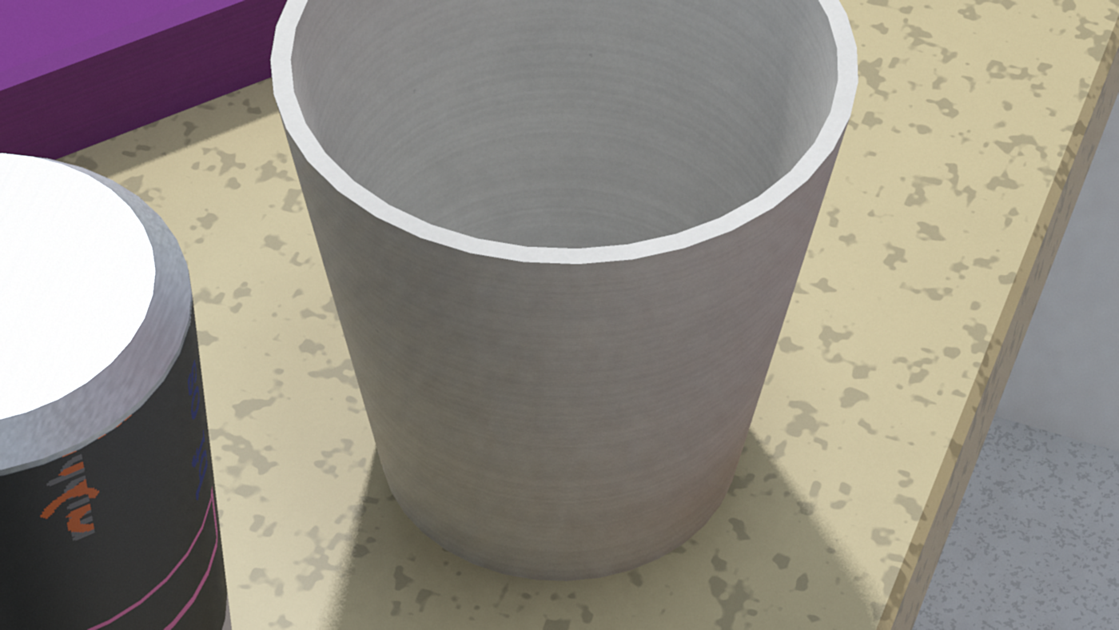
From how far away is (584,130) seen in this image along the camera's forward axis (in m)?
0.50

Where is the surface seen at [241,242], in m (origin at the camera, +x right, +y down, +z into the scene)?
(-0.059, -0.013, 0.543)

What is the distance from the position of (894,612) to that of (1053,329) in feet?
3.52

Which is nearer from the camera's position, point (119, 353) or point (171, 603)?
point (119, 353)

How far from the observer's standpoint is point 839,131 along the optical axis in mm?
434

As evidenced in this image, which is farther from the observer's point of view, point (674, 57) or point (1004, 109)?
point (1004, 109)

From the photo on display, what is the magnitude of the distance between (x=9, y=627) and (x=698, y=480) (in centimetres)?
15.3

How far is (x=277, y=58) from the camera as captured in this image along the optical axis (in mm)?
444

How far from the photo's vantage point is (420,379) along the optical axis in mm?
451

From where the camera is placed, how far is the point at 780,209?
426 mm

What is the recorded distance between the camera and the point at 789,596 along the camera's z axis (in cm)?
48.7

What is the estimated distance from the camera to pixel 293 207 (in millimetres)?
549

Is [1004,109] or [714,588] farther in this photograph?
[1004,109]

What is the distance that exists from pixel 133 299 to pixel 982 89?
265 millimetres

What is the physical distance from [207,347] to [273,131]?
0.06 m

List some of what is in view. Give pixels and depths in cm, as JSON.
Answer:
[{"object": "cup", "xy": [560, 348], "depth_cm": 43.2}]

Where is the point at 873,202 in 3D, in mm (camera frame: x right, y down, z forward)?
(59, -21, 552)

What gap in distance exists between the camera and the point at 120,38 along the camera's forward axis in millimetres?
549
